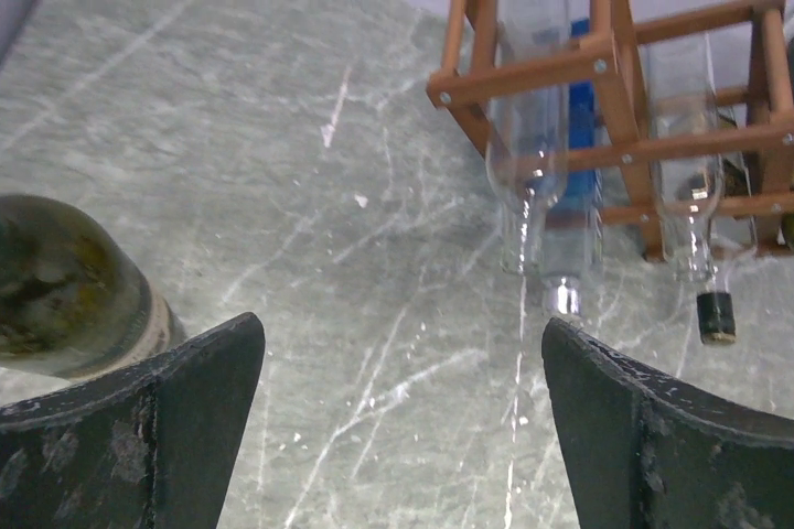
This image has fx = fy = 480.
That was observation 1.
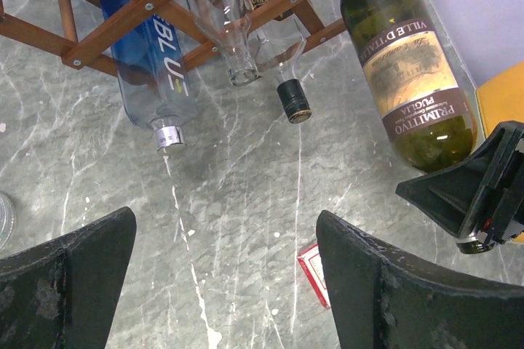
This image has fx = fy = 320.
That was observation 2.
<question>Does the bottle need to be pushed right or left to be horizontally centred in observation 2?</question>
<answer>left</answer>
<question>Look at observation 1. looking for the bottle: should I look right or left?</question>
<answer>left</answer>
